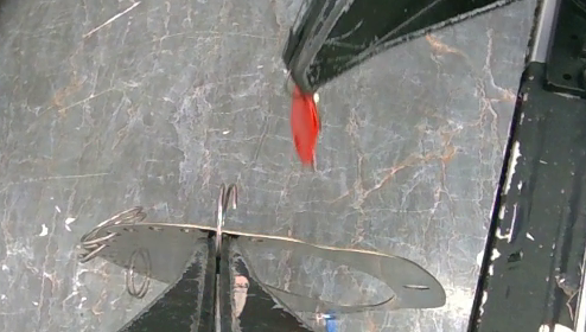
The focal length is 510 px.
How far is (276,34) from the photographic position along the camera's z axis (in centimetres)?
49.1

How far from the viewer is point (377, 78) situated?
463mm

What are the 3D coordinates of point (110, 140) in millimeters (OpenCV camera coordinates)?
(-169, -24, 458)

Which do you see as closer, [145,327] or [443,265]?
[145,327]

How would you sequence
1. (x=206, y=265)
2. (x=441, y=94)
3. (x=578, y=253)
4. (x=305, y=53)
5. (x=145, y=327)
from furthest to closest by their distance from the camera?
(x=441, y=94), (x=578, y=253), (x=305, y=53), (x=206, y=265), (x=145, y=327)

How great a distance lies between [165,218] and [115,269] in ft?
0.19

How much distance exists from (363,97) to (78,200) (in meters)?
0.27

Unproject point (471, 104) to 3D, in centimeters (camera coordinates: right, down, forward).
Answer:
(14.5, -5.0, 44.7)

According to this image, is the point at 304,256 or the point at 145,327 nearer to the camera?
the point at 145,327

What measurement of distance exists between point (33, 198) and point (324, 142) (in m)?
0.27

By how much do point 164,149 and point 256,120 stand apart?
0.09 metres

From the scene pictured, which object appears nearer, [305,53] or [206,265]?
[206,265]

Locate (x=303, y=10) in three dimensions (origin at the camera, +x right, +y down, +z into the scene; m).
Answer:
(0.003, -0.047, 0.160)

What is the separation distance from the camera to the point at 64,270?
41.1 centimetres

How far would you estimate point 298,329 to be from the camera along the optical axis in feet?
0.28

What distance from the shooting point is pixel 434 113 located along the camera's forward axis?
44.6 cm

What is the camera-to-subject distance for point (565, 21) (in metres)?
0.46

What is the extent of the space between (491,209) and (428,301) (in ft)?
0.29

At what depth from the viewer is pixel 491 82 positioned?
1.490 feet

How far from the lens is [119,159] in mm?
450

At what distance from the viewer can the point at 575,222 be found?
0.40 m

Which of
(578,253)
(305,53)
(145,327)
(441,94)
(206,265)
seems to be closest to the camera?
(145,327)

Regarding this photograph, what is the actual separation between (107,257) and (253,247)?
0.407 ft
